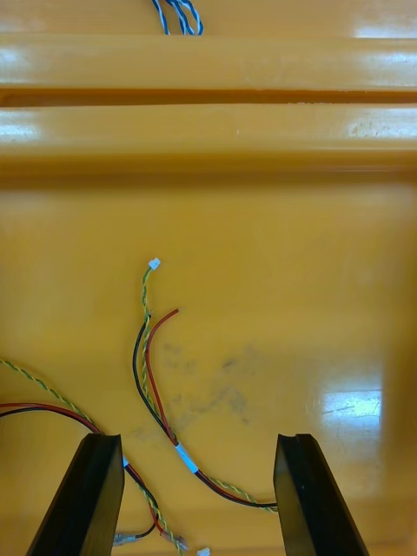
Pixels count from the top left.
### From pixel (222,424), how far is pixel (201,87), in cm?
About 18.9 centimetres.

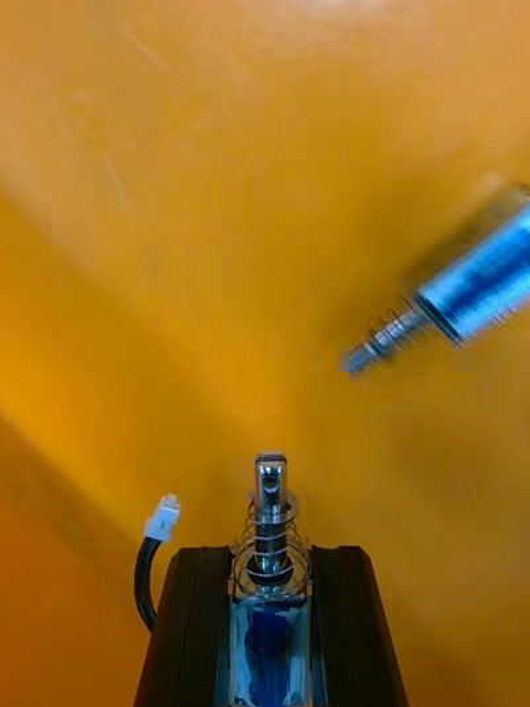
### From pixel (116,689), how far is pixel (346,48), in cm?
About 16.1 centimetres.

